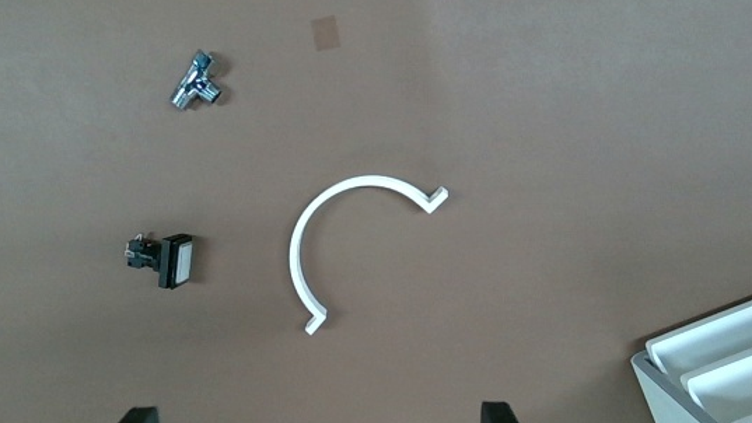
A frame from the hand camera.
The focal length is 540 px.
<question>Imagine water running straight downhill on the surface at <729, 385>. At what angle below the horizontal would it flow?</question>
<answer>10 degrees</answer>
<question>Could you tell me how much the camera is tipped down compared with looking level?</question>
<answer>81 degrees</answer>
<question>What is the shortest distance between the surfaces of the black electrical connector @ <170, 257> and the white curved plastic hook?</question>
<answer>4 inches</answer>
